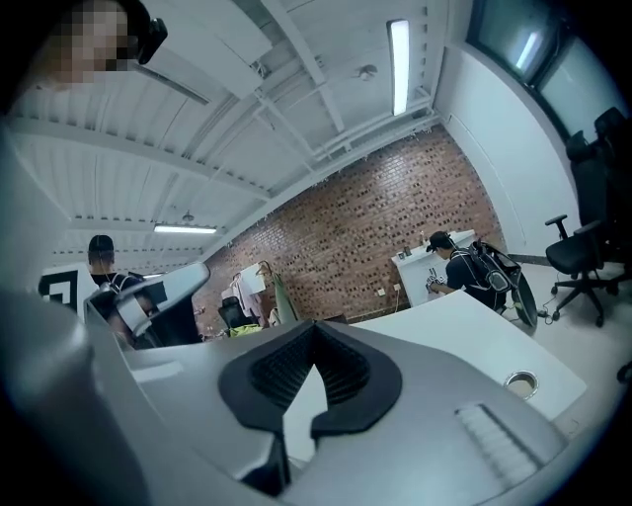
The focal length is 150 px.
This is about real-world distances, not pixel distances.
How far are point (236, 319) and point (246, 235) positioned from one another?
1789mm

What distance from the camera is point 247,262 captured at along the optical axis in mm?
3206

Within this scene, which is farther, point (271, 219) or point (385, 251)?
point (271, 219)

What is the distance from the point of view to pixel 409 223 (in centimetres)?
191.7

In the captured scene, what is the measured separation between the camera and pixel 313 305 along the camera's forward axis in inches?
101.26

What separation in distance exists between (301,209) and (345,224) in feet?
2.776

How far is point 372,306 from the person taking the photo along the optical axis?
84.92 inches

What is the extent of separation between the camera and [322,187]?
2.444 metres

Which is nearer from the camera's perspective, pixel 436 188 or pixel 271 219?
pixel 436 188

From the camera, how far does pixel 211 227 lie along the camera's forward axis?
2.654m

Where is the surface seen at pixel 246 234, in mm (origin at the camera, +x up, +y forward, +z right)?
(321, 3207, -1539)

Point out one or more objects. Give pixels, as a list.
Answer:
- metal ring (520, 383)

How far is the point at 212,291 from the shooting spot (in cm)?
390.8

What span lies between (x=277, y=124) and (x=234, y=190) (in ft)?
4.747

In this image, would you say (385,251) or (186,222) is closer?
(385,251)

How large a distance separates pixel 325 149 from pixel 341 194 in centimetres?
72.6

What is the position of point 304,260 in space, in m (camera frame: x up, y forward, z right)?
(-0.203, 2.613, -0.171)

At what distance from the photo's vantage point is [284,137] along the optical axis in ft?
5.891
